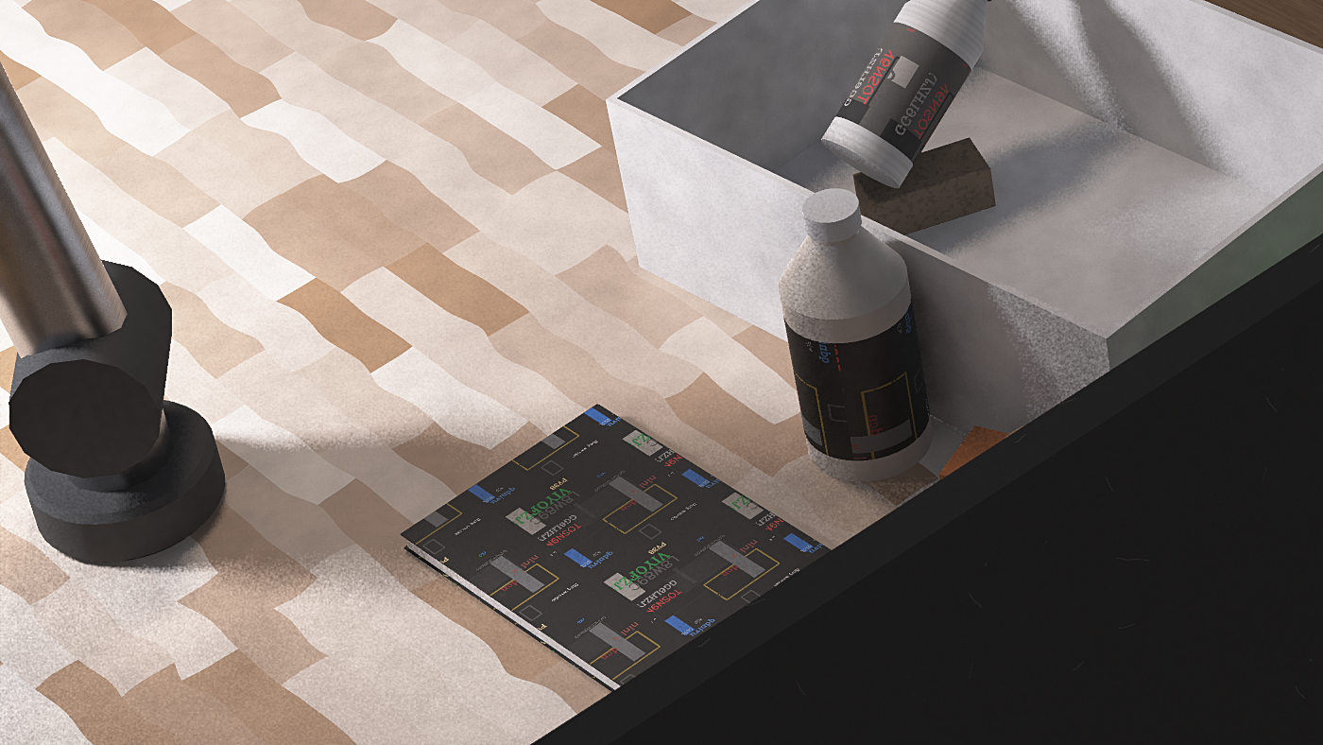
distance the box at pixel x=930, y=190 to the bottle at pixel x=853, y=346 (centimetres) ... 23
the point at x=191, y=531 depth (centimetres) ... 255
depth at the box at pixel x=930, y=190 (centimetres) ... 264
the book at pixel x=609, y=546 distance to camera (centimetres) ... 247
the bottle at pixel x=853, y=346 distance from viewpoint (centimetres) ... 244
